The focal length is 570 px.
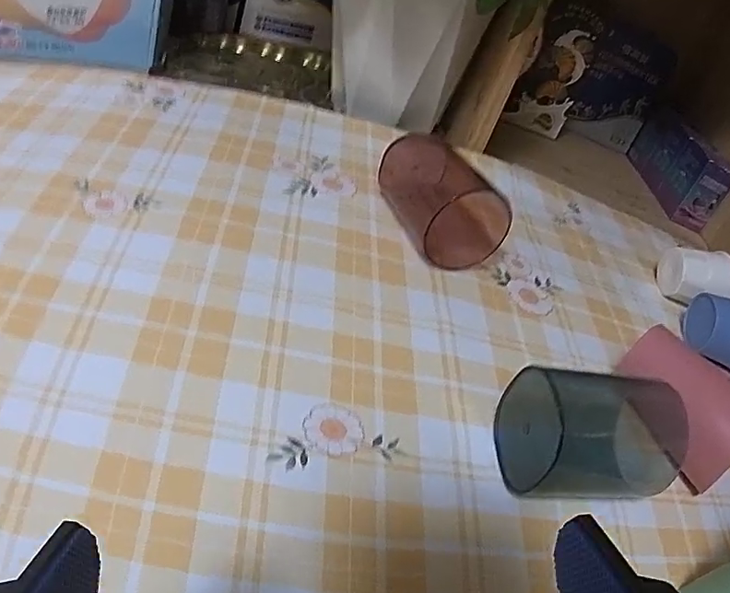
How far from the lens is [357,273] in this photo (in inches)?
14.66

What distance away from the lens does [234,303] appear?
1.051ft

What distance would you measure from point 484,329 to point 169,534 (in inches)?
9.45

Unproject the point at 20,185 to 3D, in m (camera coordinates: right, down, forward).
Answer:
(-0.239, -0.085, 0.342)

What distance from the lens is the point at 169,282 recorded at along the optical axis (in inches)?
12.50

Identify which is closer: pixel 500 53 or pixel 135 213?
pixel 135 213

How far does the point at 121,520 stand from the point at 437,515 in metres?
0.148

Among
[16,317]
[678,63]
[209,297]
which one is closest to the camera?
[16,317]

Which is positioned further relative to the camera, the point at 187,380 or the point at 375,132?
the point at 375,132

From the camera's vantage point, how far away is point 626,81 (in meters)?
0.772

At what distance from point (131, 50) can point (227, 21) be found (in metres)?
0.191

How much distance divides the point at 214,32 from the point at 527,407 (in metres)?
0.649

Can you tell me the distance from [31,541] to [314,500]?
0.422ft

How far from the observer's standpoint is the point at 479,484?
0.280 m

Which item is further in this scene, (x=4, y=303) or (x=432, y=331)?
(x=432, y=331)

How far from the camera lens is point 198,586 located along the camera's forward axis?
0.200 meters

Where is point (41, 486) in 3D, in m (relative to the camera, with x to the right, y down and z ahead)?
(-0.139, 0.080, 0.206)

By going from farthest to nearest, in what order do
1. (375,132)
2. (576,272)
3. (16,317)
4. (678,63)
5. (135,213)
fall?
(678,63) → (375,132) → (576,272) → (135,213) → (16,317)

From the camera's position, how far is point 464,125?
568mm

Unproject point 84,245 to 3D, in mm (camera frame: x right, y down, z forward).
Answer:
(-171, -35, 318)

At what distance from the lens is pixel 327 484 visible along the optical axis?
25.4cm

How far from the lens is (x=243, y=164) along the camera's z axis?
43.1 centimetres

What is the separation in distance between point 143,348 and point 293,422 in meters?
0.087
